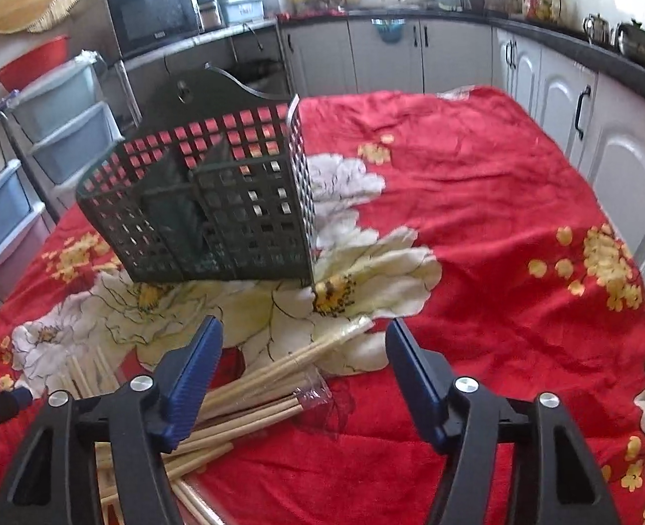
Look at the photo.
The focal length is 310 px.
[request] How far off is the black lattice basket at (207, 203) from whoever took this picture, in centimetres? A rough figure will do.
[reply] 18 cm, roughly.
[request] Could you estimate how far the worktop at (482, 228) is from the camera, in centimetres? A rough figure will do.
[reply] Close to 24 cm.
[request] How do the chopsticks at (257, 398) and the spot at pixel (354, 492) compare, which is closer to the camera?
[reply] The spot at pixel (354, 492) is closest.
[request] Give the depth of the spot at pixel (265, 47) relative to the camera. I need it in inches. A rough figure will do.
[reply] Somewhere near 61 in.
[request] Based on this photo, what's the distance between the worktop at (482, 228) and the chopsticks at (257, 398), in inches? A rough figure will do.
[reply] approx 9 in
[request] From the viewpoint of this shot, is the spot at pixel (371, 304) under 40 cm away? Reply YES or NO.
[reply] YES.
